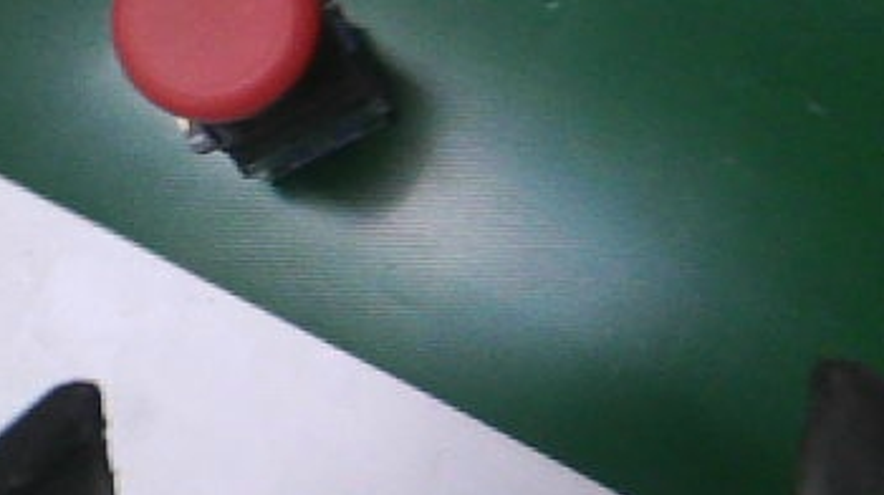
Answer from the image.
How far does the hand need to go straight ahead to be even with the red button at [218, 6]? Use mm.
About 108 mm
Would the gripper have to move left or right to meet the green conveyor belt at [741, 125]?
Right
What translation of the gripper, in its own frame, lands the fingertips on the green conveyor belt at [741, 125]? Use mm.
62 mm to the right, 27 mm down, 166 mm forward
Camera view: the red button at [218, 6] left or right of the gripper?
Left
